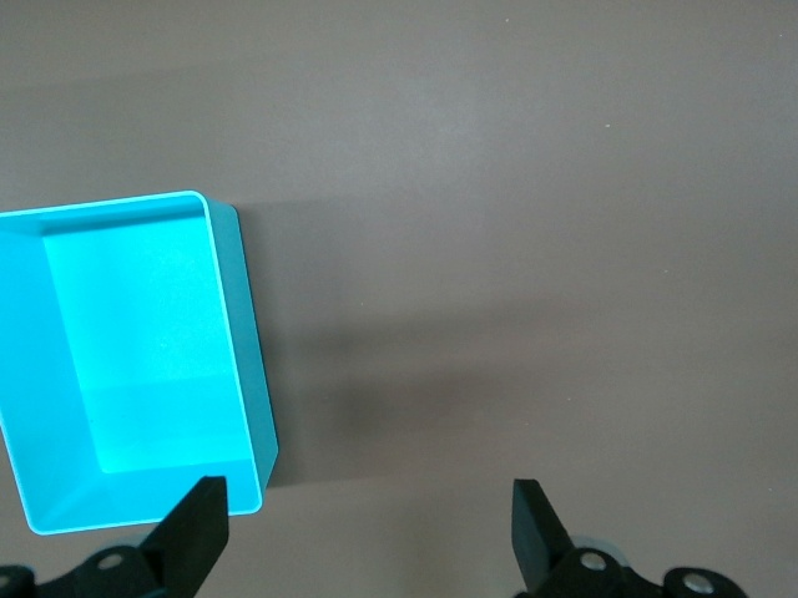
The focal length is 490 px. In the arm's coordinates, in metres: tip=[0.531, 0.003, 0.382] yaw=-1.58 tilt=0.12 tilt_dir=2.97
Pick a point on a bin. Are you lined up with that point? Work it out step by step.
Bin: pixel (249, 336)
Spot straight below the gripper: (400, 290)
Error right in the picture ≈ -0.157 m
Error up in the picture ≈ -0.039 m
Picture right, in the arm's axes = (cos(yaw), sin(yaw)) = (cos(-1.58), sin(-1.58)) = (-0.009, -1.000)
Picture up, in the arm's axes = (-sin(yaw), cos(yaw)) = (1.000, -0.009)
Move = error right * picture right + error up * picture up = -0.157 * (-0.009, -1.000) + (-0.039) * (1.000, -0.009) = (-0.038, 0.157) m
Target = tip + move = (0.531, 0.003) + (-0.038, 0.157) = (0.493, 0.160) m
Distance to move = sqrt((-0.038)^2 + 0.157^2) = 0.162 m
Lined up (within 0.02 m)? 0.162 >= 0.02, so no
